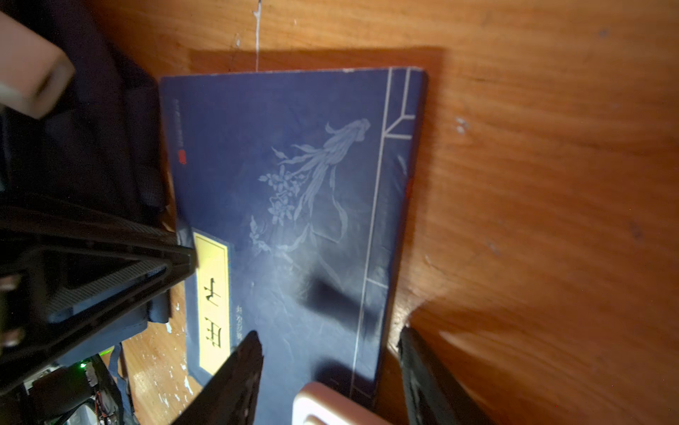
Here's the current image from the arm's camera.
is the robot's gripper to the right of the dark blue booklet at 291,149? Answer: Yes
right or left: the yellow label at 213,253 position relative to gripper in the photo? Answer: Left
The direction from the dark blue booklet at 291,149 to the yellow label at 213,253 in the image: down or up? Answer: Down
